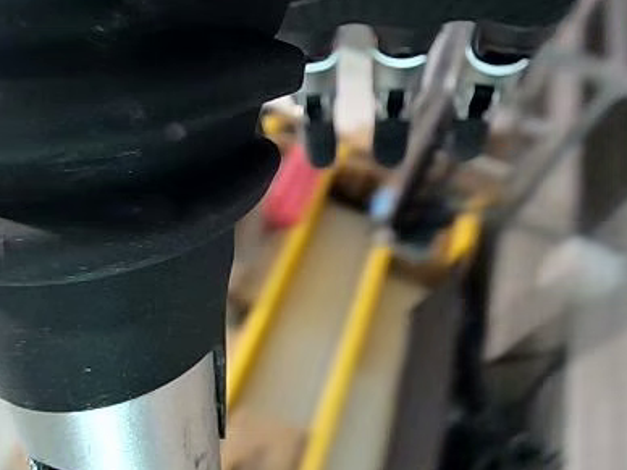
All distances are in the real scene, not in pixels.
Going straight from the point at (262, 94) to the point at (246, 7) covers 11 mm.
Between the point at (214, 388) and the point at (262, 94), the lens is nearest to the point at (262, 94).
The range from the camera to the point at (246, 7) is 60 mm.
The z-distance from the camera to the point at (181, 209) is 66 mm.
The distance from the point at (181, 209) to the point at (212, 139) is 11 mm.
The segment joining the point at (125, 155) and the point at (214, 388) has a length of 65 mm.
